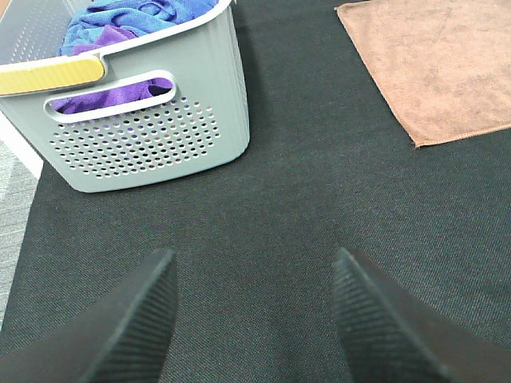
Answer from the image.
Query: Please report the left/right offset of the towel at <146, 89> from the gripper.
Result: 115 millimeters to the left, more or less.
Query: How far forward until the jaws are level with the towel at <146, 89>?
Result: Estimated 345 millimeters.
